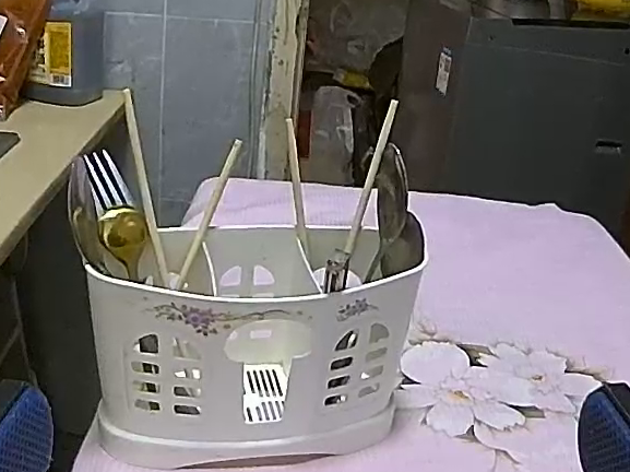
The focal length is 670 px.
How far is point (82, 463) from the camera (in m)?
0.361
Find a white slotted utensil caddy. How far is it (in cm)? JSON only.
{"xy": [262, 368], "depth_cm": 35.0}
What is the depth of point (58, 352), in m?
1.183
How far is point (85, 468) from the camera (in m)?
0.359
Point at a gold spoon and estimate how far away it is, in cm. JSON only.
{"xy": [122, 231], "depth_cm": 36.7}
